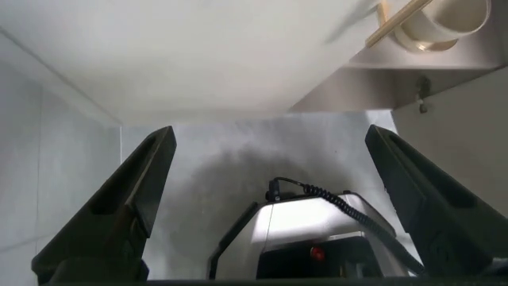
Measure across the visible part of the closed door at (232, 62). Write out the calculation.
Real size ≈ 34.4 cm
Edges: (40, 62), (348, 62)
Size in pixels = 348 − 40 = 308 px
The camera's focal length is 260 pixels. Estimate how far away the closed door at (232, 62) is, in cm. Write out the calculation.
Depth = focal length × real size ÷ size in pixels = 260 × 34.4 ÷ 308 = 29.0 cm
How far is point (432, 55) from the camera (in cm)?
46.3
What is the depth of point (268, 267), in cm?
53.5
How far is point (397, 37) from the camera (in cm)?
44.8
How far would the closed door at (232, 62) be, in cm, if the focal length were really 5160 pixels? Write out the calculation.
Depth = focal length × real size ÷ size in pixels = 5160 × 34.4 ÷ 308 = 576.3 cm
